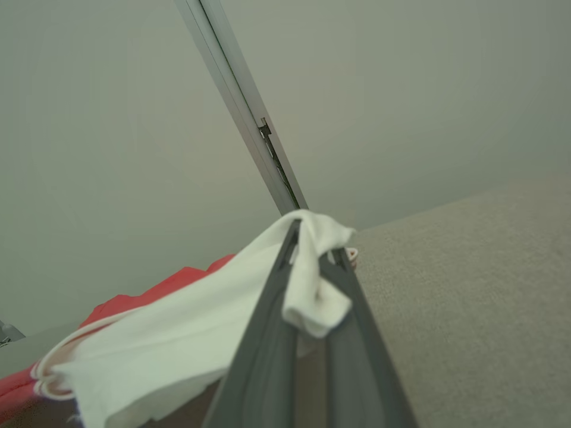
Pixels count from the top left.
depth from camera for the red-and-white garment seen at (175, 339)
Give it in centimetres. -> Around 11.3 cm
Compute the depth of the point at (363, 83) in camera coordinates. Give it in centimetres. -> Around 53.4 cm
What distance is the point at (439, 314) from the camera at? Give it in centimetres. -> Around 21.1 cm
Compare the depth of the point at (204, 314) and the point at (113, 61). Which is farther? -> The point at (113, 61)
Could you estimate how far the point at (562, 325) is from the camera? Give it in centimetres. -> Around 16.6 cm
